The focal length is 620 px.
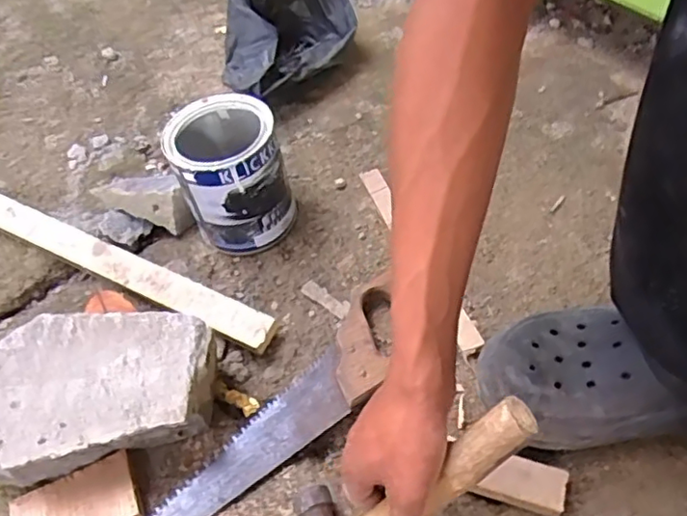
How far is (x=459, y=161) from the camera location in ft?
1.18

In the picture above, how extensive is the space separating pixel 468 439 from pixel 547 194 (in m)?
0.39

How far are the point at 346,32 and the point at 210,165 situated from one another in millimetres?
379

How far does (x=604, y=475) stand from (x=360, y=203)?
1.215 ft

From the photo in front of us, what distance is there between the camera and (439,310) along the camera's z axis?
1.249 feet

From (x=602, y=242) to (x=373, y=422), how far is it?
384 millimetres

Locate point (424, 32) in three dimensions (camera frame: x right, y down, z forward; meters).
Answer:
(0.045, -0.125, 0.349)

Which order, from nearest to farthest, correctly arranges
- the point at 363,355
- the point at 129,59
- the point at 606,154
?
the point at 363,355, the point at 606,154, the point at 129,59

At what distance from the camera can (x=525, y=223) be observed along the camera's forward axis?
0.67m

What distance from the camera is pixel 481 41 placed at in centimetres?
33.9

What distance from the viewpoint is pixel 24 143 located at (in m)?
0.81

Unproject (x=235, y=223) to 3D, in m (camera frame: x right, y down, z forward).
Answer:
(-0.110, -0.035, 0.633)

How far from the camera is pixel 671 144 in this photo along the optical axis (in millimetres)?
336

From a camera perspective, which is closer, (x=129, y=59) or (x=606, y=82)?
(x=606, y=82)

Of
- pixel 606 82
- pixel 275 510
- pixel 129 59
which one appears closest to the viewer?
pixel 275 510

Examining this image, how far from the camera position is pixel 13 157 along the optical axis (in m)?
0.79

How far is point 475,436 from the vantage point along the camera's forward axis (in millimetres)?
385

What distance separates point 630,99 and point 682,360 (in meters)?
0.45

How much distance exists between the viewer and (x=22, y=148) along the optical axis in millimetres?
799

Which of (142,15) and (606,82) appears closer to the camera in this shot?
(606,82)

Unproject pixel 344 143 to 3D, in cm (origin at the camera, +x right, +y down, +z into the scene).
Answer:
(0.1, -14.1, 77.2)

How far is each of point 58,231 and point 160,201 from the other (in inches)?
4.71

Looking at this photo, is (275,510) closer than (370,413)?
No
